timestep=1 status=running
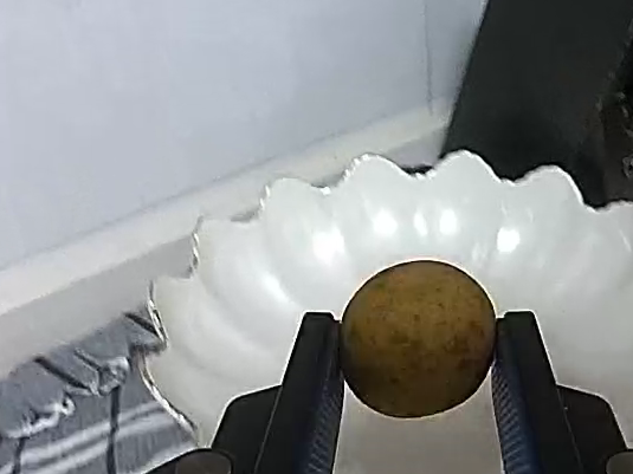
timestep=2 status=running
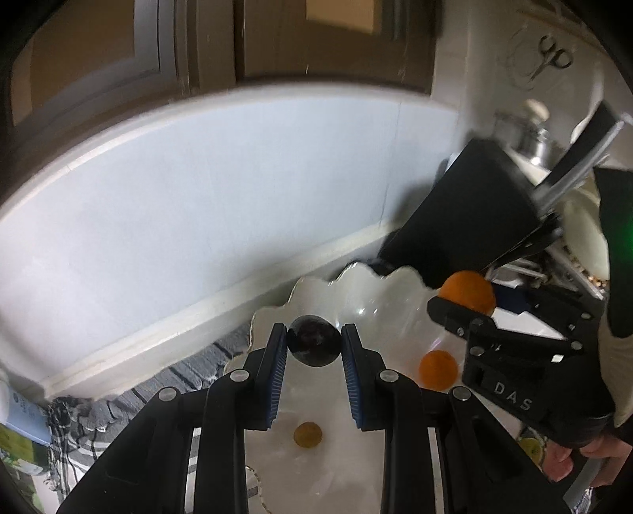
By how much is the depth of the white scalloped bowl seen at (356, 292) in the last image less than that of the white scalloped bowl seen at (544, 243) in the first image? 17 cm
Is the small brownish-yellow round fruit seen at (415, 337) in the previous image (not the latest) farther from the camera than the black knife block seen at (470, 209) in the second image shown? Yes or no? No
